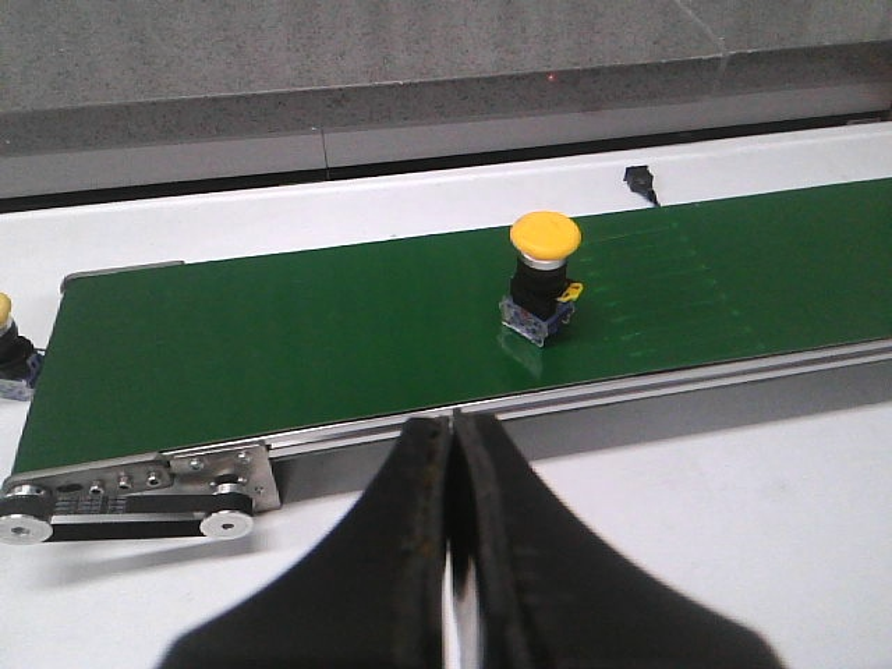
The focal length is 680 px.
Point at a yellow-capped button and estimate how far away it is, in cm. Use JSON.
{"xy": [544, 236], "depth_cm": 36.5}
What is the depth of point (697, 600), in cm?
37.4
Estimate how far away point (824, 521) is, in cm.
40.4
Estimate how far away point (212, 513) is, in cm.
35.9
